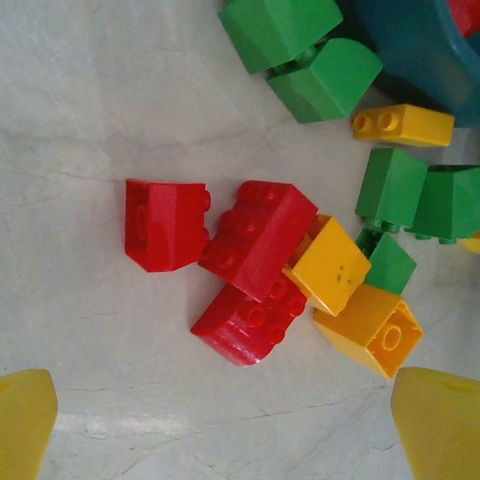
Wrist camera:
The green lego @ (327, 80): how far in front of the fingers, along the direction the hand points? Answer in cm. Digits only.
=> 10.4
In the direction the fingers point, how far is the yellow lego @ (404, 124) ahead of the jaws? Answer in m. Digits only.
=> 0.123
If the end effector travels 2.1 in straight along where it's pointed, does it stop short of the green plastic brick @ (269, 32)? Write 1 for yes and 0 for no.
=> 1
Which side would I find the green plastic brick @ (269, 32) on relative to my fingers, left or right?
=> right
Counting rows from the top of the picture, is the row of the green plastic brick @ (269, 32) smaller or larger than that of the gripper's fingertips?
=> smaller
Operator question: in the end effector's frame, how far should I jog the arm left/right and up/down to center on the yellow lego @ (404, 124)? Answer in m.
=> right 0.087, then up 0.041
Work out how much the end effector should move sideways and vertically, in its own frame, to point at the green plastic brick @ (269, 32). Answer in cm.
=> right 1.8, then up 7.9
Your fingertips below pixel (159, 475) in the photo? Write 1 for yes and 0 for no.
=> 0
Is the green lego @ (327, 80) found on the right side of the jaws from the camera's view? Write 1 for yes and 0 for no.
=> 1
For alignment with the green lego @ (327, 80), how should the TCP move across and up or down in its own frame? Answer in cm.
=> right 4.3, then up 6.1
